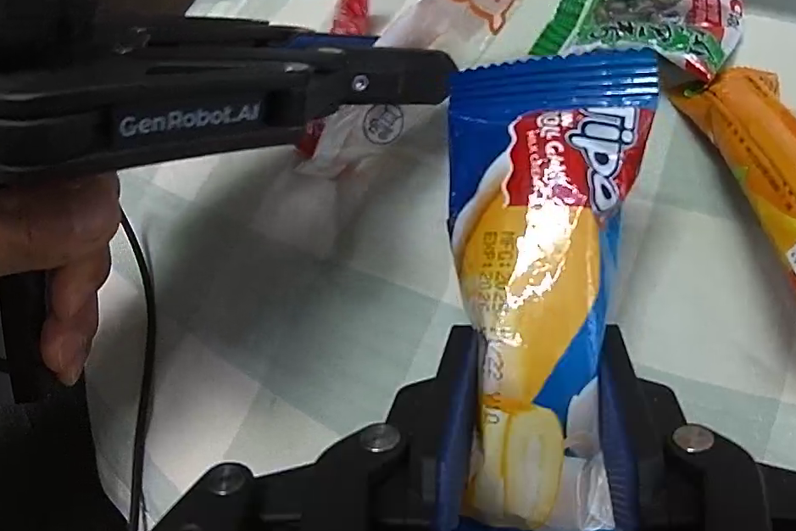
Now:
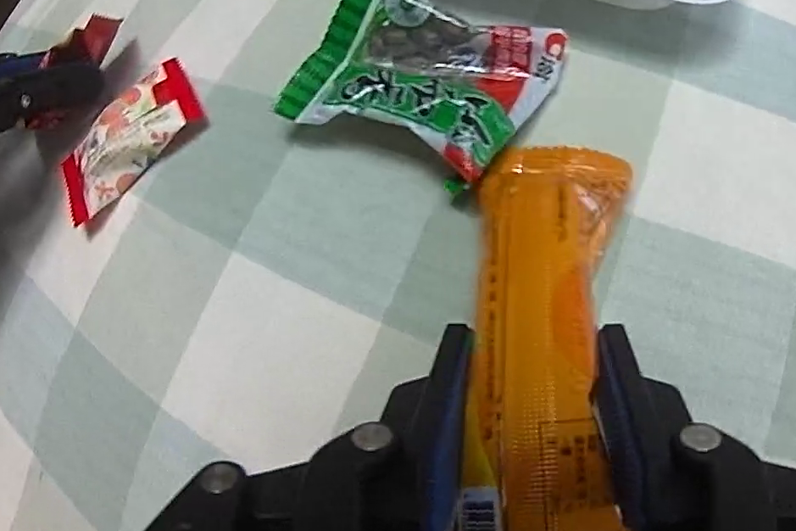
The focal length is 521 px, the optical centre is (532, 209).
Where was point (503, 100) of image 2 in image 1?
[716, 35]
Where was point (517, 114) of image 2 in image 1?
[725, 46]
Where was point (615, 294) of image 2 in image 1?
out of view
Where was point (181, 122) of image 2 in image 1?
hidden
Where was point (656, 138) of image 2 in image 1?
out of view
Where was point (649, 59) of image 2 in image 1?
out of view
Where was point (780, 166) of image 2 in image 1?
out of view
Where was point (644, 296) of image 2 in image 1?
out of view
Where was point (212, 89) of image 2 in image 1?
hidden
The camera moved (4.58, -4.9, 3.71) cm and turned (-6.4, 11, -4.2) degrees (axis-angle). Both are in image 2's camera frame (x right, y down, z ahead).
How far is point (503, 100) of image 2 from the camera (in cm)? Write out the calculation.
In image 1: (716, 35)
Lens distortion: too large to triangulate
Depth ≈ 14.0 cm
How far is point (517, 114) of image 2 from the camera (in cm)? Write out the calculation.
In image 1: (725, 46)
Lens distortion: too large to triangulate
Depth ≈ 14.2 cm
